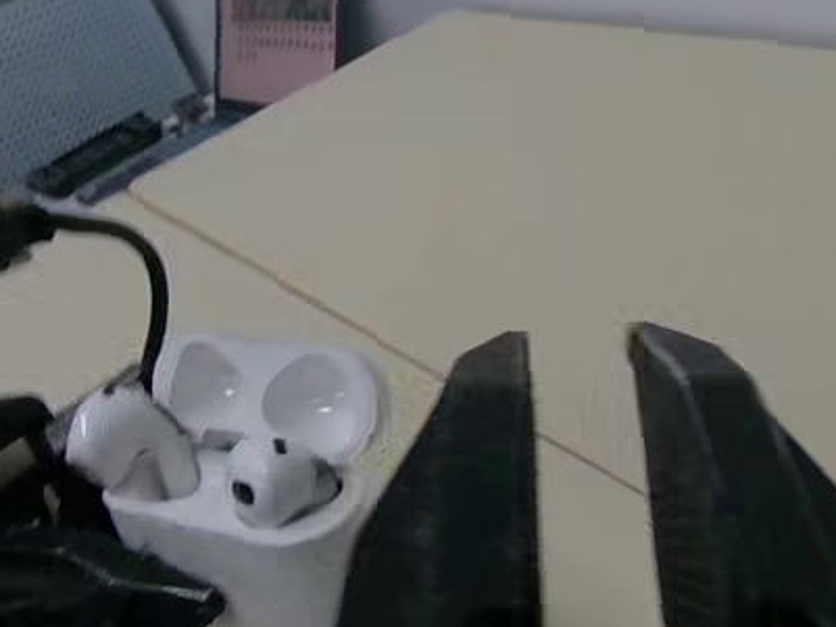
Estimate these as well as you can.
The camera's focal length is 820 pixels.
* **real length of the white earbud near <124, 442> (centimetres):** 2.6
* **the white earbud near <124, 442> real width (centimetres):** 1.7
